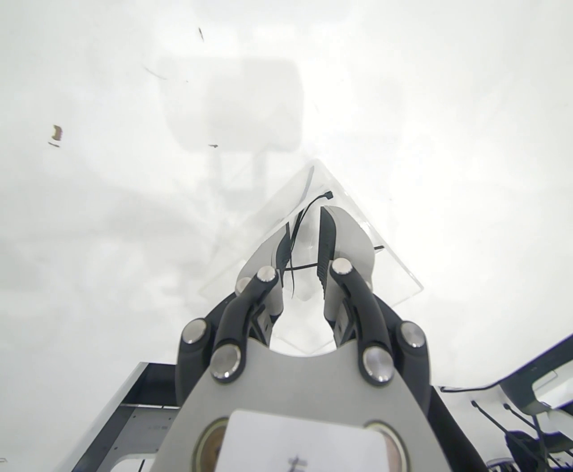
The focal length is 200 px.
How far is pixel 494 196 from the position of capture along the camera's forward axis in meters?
0.143

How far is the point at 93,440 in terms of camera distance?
0.317 metres

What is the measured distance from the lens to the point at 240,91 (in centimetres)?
10.1

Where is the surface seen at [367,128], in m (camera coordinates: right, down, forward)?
(0.037, -0.053, 0.114)

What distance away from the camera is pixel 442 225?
0.501 ft

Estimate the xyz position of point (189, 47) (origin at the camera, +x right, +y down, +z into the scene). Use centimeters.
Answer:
(-5.2, -8.0, 9.1)

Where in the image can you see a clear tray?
[394, 277]

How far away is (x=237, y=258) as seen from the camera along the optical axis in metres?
0.152

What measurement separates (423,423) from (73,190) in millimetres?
192

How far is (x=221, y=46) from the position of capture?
0.092 metres

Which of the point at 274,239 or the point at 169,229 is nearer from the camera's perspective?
the point at 274,239

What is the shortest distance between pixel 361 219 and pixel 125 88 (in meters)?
0.151

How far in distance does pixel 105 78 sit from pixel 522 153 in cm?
23.9

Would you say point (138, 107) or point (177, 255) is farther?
point (177, 255)

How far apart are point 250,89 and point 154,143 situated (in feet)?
0.199

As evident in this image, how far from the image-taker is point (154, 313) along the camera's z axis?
0.569 ft

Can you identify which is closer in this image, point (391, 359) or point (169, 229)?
point (391, 359)

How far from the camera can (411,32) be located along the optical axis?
95 millimetres
